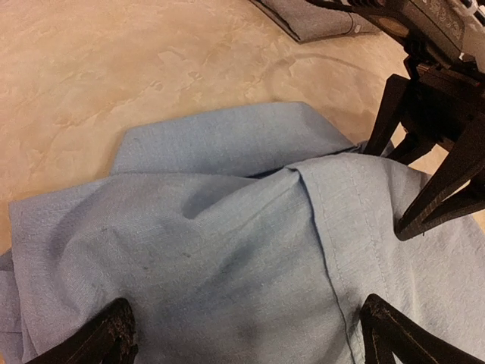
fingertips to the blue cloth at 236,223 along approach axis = 3cm
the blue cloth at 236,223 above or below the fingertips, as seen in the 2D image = above
